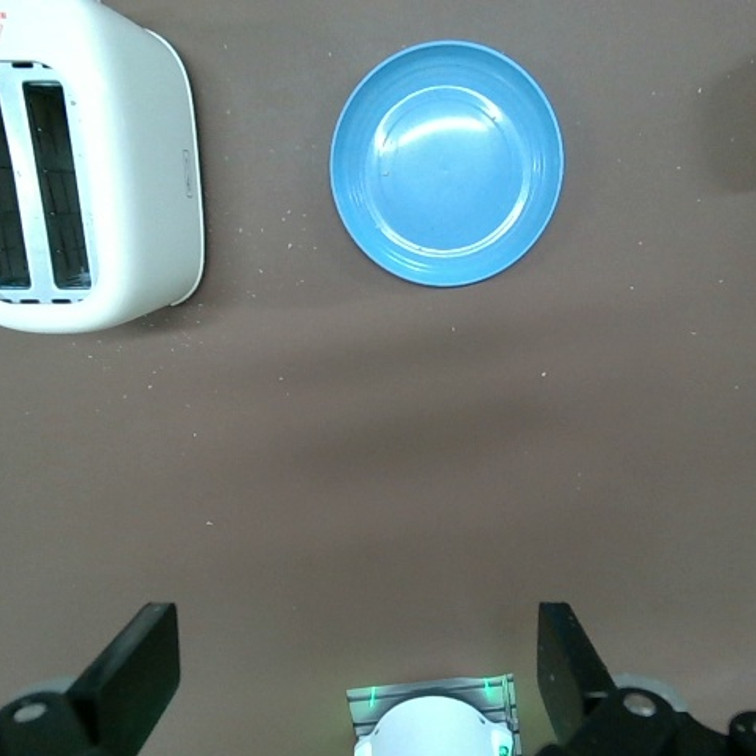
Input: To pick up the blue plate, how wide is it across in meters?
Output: ~0.195 metres
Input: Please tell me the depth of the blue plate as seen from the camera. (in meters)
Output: ~0.532 metres
